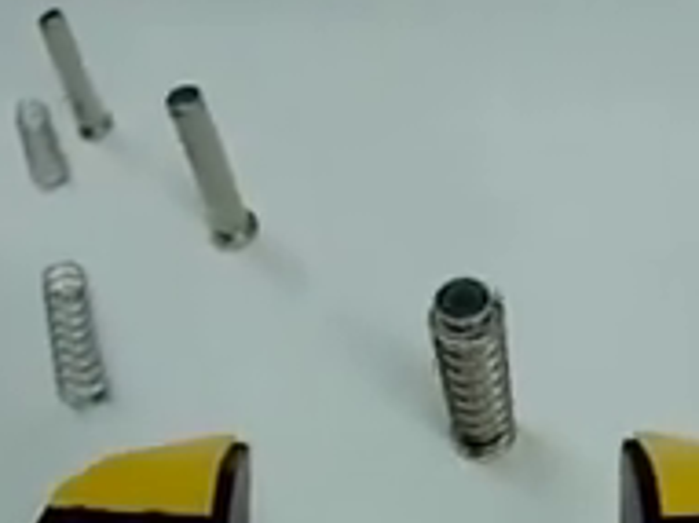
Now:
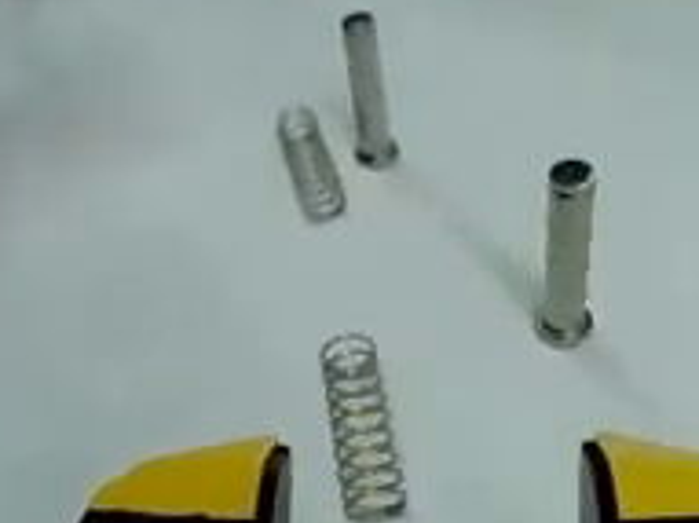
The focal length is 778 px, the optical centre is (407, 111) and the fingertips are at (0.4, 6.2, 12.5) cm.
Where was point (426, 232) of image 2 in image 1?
[137, 185]
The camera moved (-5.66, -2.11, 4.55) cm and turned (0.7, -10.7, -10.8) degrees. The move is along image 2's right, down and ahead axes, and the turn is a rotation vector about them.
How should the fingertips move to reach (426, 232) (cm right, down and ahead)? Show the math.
Match in image 1: (137, 185)
Lens distortion: too large to triangulate
Depth ≈ 25.3 cm
Right of the camera = (x − centre x) × depth ÷ focal length = (426 − 407) × 25.3 ÷ 778 = 0.6 cm
Down from the camera = (y − centre y) × depth ÷ focal length = (232 − 111) × 25.3 ÷ 778 = 3.9 cm
From the fingertips = (right, down, depth) − fingertips = (0.6, 3.9, 25.3) − (0.4, 6.2, 12.5) = (0.2, -2.3, 12.8) cm
Between the fingers? no
